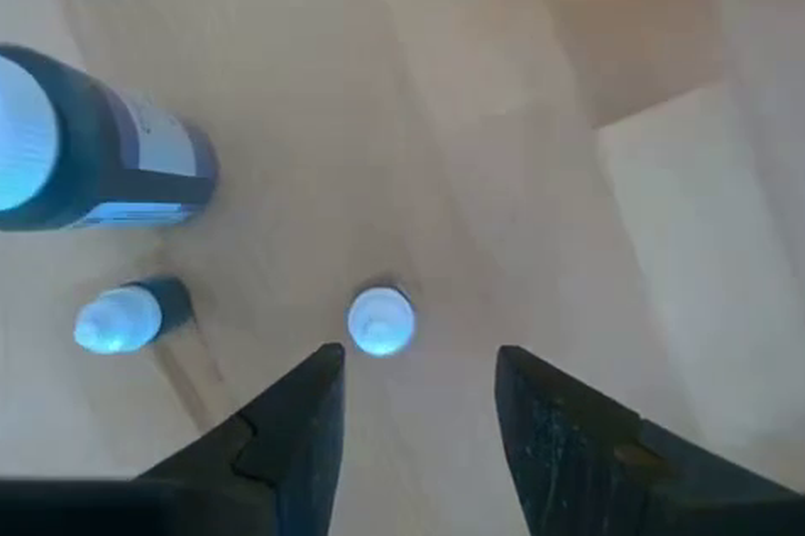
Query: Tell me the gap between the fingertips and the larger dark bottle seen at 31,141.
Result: Around 7.9 centimeters to the larger dark bottle seen at 31,141.
